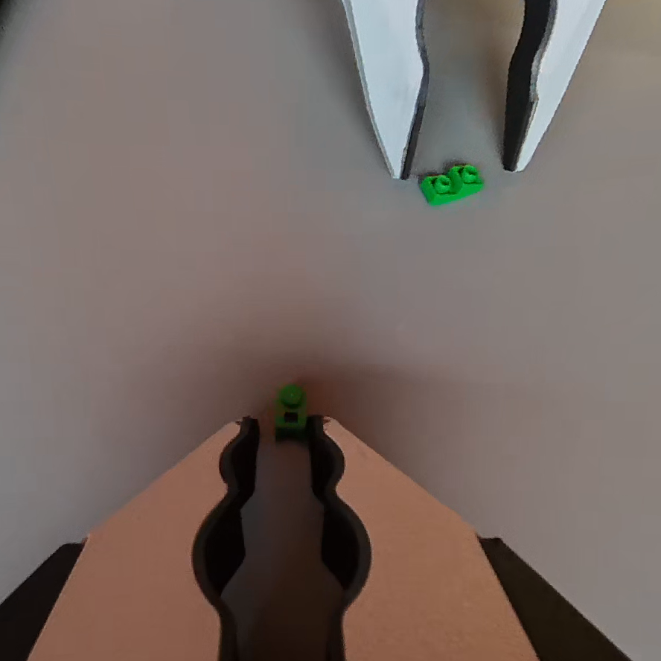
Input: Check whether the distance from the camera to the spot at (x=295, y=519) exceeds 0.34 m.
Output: nope
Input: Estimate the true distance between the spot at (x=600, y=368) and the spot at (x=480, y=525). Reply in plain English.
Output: Approximately 0.058 m.
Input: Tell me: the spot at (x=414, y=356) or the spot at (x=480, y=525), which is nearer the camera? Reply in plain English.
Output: The spot at (x=480, y=525) is nearer the lens.
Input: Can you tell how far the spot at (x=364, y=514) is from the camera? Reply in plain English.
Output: It's about 0.097 m away.
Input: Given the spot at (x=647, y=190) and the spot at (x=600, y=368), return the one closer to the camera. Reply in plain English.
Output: Going with the spot at (x=600, y=368).
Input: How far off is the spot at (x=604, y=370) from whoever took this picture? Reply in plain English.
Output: That's 0.171 m.
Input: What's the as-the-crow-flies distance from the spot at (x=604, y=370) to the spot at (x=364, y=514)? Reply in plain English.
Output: Somewhere around 0.103 m.
